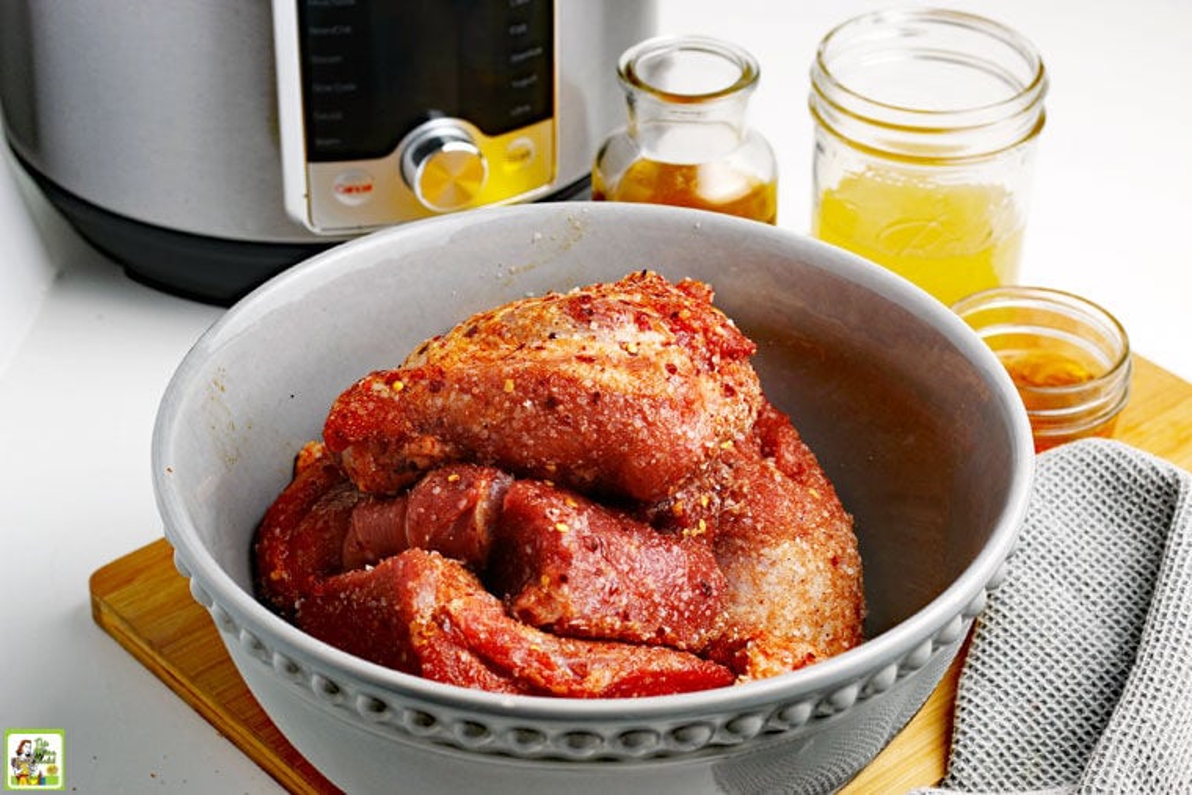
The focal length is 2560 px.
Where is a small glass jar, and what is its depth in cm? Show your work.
Pixel: (926, 145)
Opposite edges: (910, 10), (944, 301)
Apparent size = sqrt((944 - 910)^2 + (301 - 10)^2) = 293 px
Physical size: about 12.4 cm
Depth = focal length * physical size / apparent size = 2560 * 12.4 / 293 = 108.3 cm
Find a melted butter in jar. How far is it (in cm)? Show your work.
Pixel: (1056, 358)
Opposite edges: (993, 289), (1114, 425)
Apparent size = sqrt((1114 - 993)^2 + (425 - 289)^2) = 182 px
Physical size: about 7.3 cm
Depth = focal length * physical size / apparent size = 2560 * 7.3 / 182 = 102.7 cm
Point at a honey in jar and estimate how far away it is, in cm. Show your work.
Pixel: (689, 132)
Opposite edges: (653, 39), (720, 212)
Apparent size = sqrt((720 - 653)^2 + (212 - 39)^2) = 186 px
Physical size: about 7.7 cm
Depth = focal length * physical size / apparent size = 2560 * 7.7 / 186 = 106.0 cm
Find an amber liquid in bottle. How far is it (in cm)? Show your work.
Pixel: (694, 188)
Opposite edges: (592, 179), (777, 198)
Apparent size = sqrt((777 - 592)^2 + (198 - 179)^2) = 186 px
Physical size: about 7.7 cm
Depth = focal length * physical size / apparent size = 2560 * 7.7 / 186 = 106.0 cm
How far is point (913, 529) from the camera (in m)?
0.889
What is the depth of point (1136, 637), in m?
0.907
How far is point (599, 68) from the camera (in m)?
1.070
